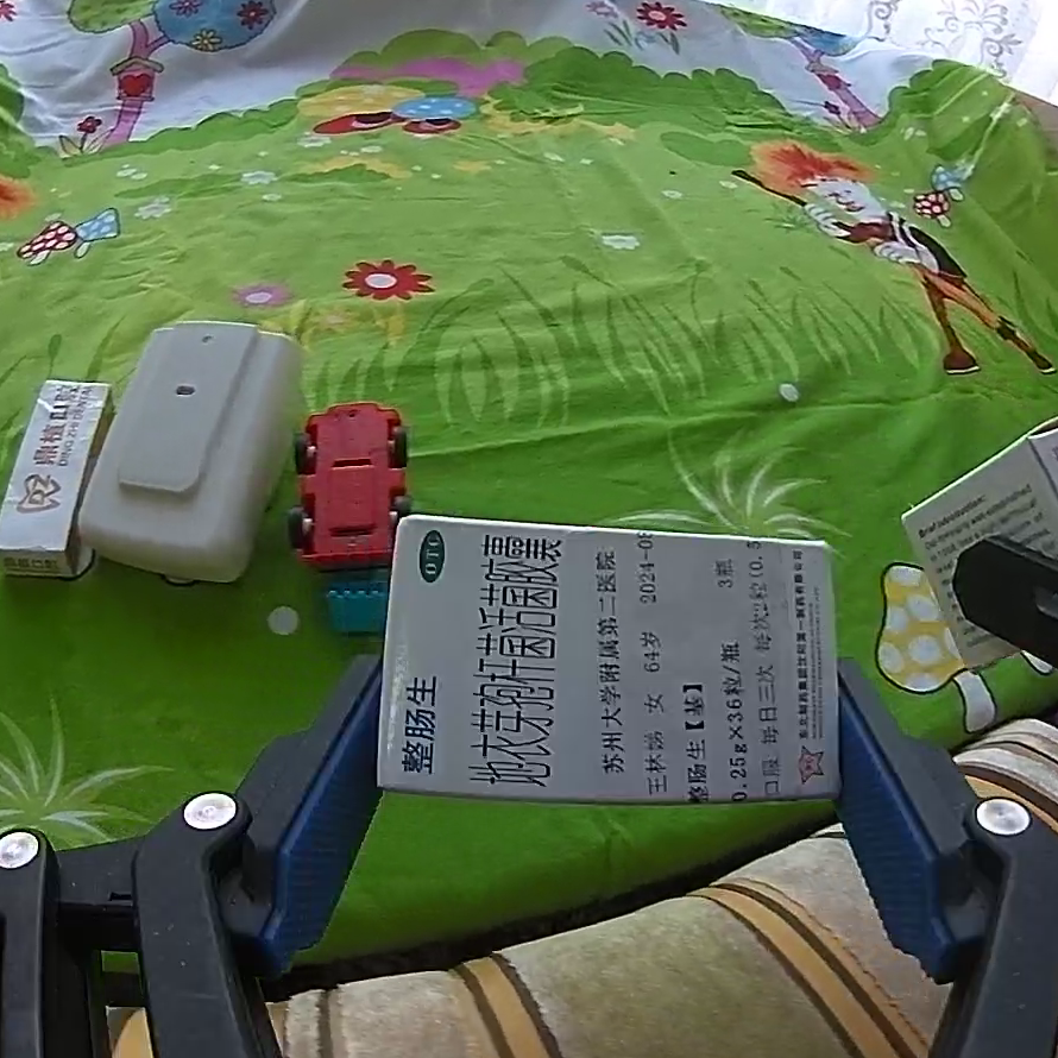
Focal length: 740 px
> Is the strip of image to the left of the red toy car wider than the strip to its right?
no
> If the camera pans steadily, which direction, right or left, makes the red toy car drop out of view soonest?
right
